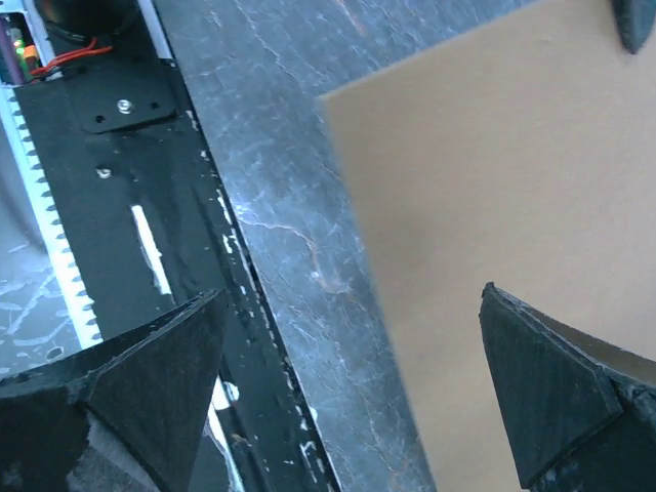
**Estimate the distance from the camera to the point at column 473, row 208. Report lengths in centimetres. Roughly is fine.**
19 cm

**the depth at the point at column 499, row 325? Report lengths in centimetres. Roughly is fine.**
13 cm

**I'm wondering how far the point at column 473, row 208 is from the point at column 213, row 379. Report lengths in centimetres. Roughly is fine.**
12 cm

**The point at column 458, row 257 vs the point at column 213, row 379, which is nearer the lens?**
The point at column 213, row 379

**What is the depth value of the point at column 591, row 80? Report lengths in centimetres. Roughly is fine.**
19 cm

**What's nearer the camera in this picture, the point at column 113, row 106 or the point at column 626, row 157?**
The point at column 626, row 157

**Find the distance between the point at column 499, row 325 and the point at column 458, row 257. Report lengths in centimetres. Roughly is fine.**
7 cm

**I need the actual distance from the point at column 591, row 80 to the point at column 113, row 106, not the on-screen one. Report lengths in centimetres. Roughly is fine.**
32 cm

